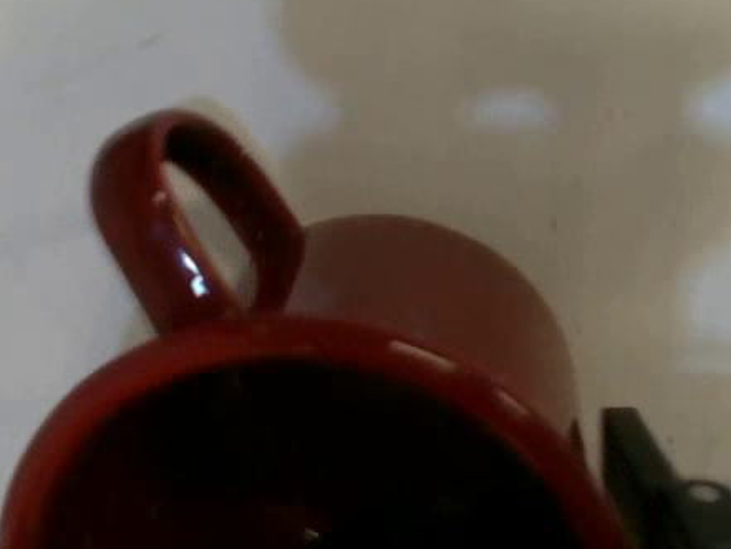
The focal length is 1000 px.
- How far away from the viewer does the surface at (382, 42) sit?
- approx. 208 millimeters
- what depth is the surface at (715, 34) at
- approx. 199 millimeters
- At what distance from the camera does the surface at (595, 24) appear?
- approx. 201 millimeters
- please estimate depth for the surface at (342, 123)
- approx. 215 millimeters
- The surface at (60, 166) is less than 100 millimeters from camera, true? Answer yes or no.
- no
